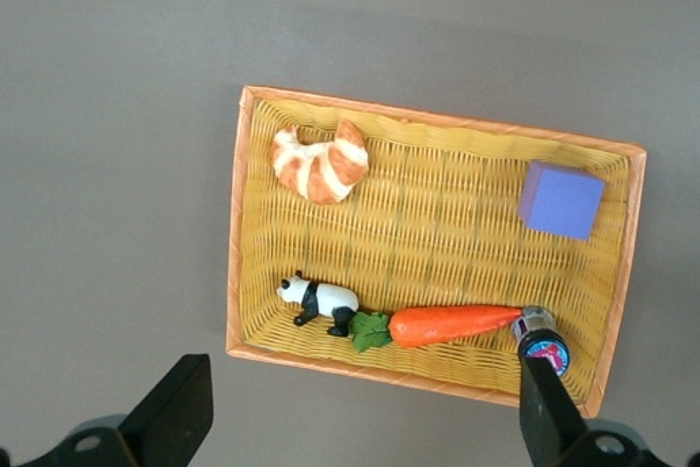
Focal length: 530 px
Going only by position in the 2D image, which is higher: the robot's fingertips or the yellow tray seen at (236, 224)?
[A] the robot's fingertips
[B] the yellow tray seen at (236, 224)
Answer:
[B] the yellow tray seen at (236, 224)
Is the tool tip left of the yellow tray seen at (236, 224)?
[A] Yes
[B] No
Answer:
[B] No
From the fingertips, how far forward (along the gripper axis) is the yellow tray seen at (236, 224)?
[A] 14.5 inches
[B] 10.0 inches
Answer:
[A] 14.5 inches
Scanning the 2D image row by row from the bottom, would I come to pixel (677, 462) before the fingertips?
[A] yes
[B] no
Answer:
[A] yes
